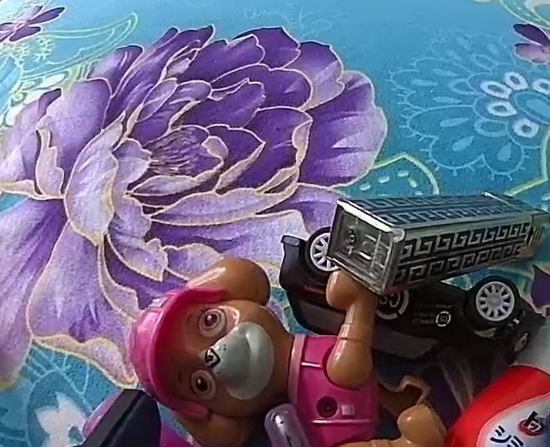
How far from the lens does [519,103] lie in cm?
19.2

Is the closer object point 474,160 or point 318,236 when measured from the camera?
point 318,236

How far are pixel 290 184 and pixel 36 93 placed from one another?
0.17 metres

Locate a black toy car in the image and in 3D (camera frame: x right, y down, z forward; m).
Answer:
[435,307], at (0.038, 0.020, 0.114)

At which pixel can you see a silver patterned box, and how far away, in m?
(435,238), 0.106 m

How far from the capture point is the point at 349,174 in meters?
0.18

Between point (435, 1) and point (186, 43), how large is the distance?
14.3cm

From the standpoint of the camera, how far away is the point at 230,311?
0.11m

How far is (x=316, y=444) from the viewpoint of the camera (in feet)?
0.34

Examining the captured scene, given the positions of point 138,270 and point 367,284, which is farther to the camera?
point 138,270

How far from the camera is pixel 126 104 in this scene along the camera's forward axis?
0.23m

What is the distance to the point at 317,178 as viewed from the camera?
0.18 metres

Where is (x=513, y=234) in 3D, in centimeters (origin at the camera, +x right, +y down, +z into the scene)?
(6.8, 0.3, 13.0)

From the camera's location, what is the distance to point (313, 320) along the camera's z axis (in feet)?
0.42

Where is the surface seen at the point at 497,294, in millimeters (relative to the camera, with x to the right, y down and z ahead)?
(54, 17, 111)

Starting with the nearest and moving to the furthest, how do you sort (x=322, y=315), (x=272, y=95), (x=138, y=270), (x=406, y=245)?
(x=406, y=245)
(x=322, y=315)
(x=138, y=270)
(x=272, y=95)

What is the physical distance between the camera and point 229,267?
12.4 cm

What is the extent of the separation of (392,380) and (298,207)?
71 millimetres

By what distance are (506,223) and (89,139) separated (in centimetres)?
18.1
